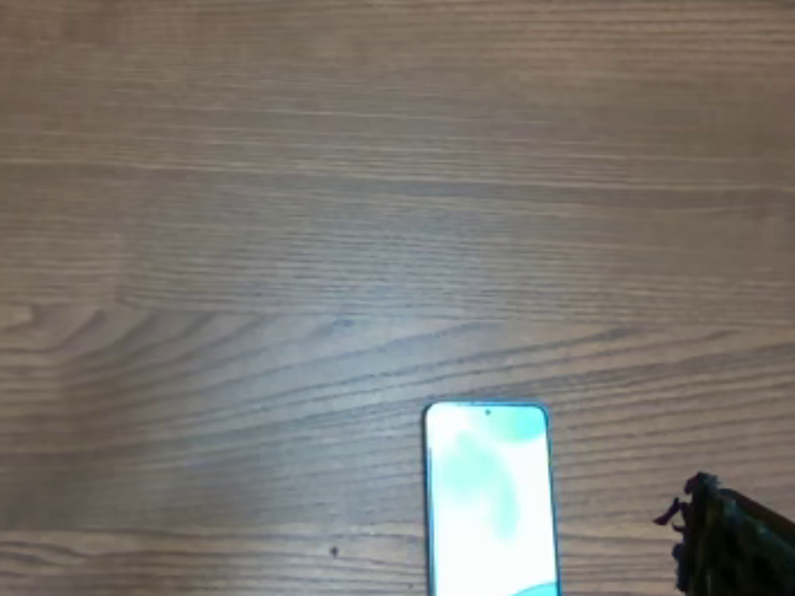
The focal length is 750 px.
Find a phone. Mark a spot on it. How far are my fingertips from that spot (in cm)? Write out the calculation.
Where the fingertips would meet: pixel (328, 519), depth: about 9.5 cm
Phone: pixel (487, 448), depth: about 43.7 cm
Ahead = object depth - fingertip depth = 43.7 - 9.5 = 34.2 cm
Right of the fingertips: about 9.0 cm
Down from the fingertips: about 7.9 cm
Straight-line distance = sqrt(ahead^2 + right^2 + down^2) = sqrt(34.2^2 + 9.0^2 + 7.9^2) = 36.2 cm
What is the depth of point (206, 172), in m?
0.465
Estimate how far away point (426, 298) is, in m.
0.464
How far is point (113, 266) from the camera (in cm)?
44.1
